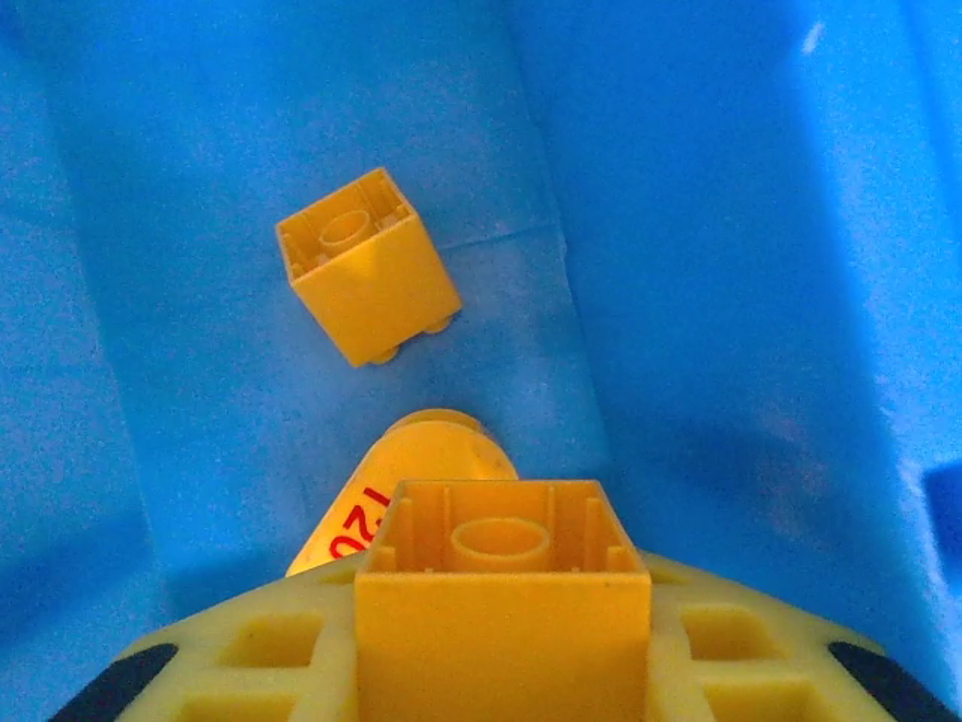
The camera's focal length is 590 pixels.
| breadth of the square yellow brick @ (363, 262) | 31 mm. |
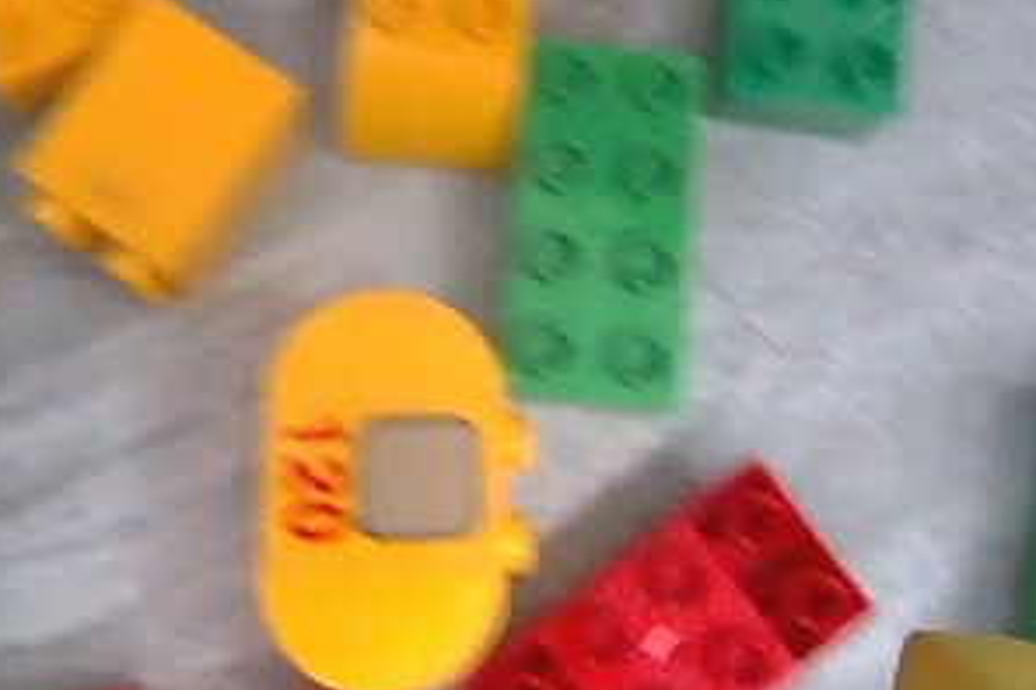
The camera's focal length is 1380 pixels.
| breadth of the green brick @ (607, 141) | 30 mm. |
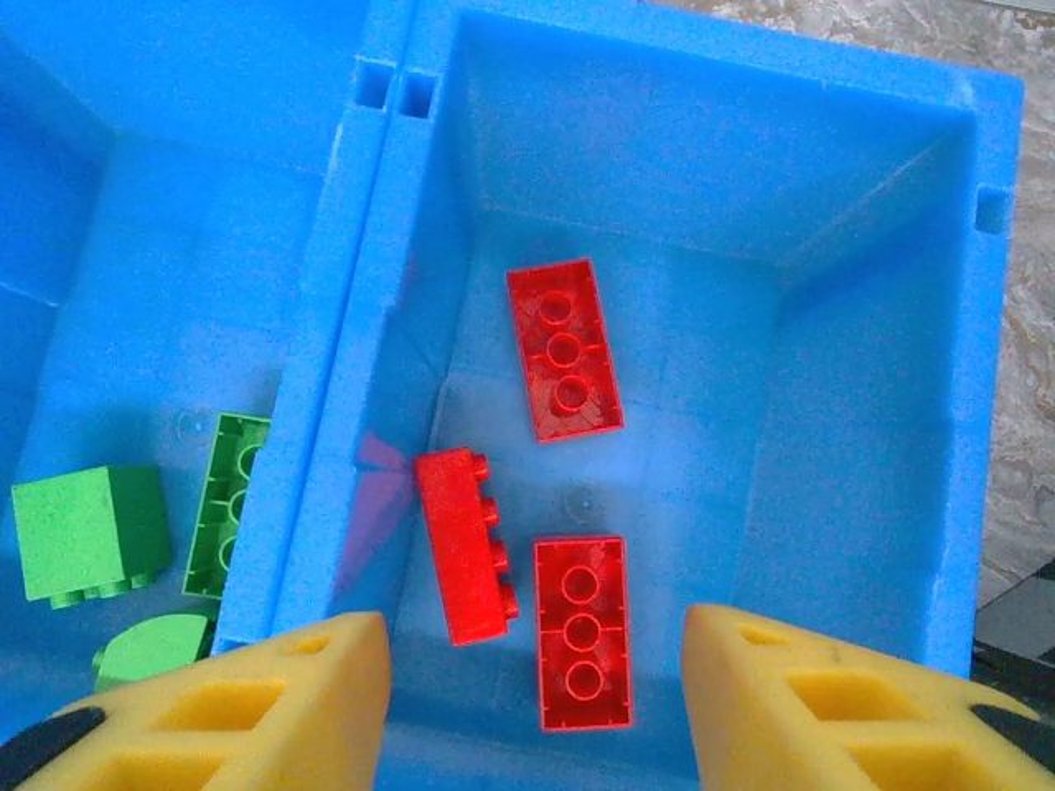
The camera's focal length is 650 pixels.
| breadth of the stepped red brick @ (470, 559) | 21 mm. |
